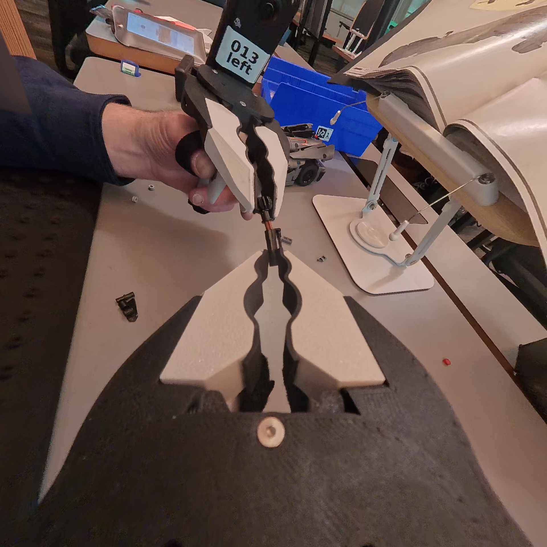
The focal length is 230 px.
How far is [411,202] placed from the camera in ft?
1.834

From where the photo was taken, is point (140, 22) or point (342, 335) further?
point (140, 22)

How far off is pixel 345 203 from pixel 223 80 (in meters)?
0.321

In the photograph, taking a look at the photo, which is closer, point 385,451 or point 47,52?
point 385,451

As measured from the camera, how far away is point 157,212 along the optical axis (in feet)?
1.021

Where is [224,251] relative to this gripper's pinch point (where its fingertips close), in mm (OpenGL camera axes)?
(-65, 14, -151)

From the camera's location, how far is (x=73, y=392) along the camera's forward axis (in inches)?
7.00

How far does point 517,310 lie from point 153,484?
0.593m

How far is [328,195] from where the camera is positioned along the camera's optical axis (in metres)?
0.467

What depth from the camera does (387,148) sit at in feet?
1.152

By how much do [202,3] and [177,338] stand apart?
6.132ft

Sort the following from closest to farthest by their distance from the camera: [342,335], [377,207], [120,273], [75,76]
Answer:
[342,335], [120,273], [377,207], [75,76]

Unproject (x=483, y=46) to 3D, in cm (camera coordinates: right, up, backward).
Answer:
(21.6, 23.4, -23.6)

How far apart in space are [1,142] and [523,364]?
684 mm

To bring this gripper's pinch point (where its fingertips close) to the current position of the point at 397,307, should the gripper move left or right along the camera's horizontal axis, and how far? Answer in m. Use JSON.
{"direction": "right", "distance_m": 0.179}

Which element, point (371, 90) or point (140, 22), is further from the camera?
point (140, 22)

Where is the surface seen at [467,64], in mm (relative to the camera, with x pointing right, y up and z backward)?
(201, 217, -238)

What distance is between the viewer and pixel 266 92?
577mm

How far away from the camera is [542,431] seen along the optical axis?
278 millimetres

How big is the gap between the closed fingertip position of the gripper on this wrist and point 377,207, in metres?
0.415

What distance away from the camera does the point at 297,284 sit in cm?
10.1

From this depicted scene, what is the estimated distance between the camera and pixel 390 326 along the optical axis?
0.309m

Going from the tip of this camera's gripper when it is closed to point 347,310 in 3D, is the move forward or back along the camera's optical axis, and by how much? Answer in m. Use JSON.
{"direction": "back", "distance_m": 0.065}

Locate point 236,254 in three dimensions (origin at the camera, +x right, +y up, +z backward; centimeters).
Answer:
(-4.9, 2.5, -30.7)

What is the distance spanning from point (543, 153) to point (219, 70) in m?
0.279

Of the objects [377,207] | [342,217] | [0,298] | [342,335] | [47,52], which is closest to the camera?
[342,335]

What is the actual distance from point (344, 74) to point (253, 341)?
0.488m
